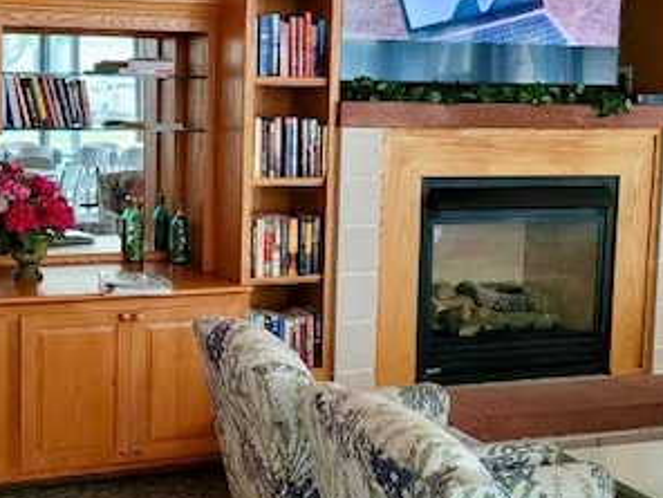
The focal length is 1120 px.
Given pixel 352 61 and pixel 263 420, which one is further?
pixel 352 61

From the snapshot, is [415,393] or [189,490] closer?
[415,393]

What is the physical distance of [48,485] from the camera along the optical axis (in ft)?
13.4

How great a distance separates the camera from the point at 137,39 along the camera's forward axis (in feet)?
14.7

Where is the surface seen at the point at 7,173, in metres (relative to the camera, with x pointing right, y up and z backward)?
(-1.22, 0.28, -4.11)

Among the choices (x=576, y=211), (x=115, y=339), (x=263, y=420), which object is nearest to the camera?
(x=263, y=420)

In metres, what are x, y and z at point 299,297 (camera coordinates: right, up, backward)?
(-0.14, -0.20, -4.70)

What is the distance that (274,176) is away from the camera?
4.37 meters

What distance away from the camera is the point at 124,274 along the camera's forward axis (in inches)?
169

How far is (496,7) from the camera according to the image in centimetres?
489

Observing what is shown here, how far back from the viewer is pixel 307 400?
252cm

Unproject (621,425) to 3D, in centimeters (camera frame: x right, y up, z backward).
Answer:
(117, -71, -470)

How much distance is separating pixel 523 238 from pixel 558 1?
3.46ft

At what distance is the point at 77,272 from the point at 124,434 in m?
0.71

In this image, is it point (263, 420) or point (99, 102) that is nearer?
point (263, 420)

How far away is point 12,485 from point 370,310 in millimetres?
1543

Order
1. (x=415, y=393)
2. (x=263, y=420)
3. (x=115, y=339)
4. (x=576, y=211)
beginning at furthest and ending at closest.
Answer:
(x=576, y=211), (x=115, y=339), (x=415, y=393), (x=263, y=420)

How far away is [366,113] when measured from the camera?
439 cm

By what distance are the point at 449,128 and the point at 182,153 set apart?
1107 mm

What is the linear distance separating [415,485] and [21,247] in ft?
8.33

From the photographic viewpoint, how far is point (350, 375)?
4.52m

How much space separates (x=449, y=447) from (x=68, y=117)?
2.76 m

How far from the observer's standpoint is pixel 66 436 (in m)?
4.00
